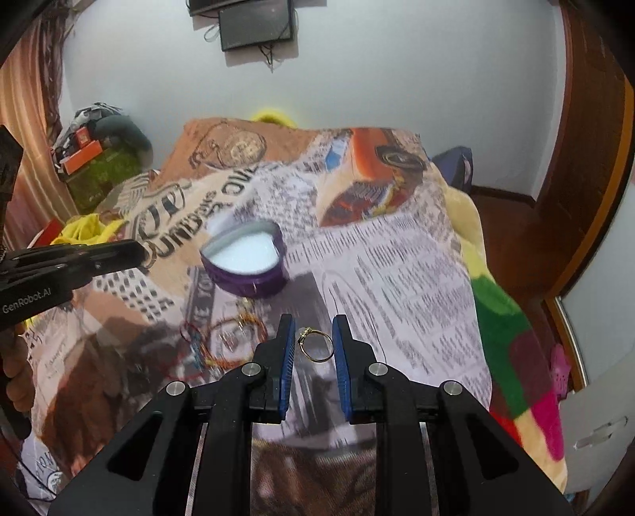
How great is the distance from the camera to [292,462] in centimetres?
11.8

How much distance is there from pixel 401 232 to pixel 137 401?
34.1cm

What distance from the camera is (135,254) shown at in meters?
0.14

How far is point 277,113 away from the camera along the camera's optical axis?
4.054 feet

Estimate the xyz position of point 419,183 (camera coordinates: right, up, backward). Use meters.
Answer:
(0.216, 0.154, -0.433)

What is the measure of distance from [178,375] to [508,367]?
0.959 feet

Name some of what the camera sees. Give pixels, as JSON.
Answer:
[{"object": "thin gold ring", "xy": [314, 346]}, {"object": "orange beaded bracelet", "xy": [233, 337]}]

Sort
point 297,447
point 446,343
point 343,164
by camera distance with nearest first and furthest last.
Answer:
point 297,447, point 446,343, point 343,164

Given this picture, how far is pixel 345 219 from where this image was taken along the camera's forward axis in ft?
1.14

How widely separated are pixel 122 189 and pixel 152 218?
879 mm

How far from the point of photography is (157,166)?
146.3 centimetres

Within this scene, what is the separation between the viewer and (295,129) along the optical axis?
81.5 cm

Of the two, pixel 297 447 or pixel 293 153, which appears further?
pixel 293 153

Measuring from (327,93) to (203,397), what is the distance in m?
1.46

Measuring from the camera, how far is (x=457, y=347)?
17.5 cm

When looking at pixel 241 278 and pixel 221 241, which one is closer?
pixel 241 278

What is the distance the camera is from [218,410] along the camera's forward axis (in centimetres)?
5.8

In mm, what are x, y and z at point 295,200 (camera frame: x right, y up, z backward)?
(-22, 93, -362)
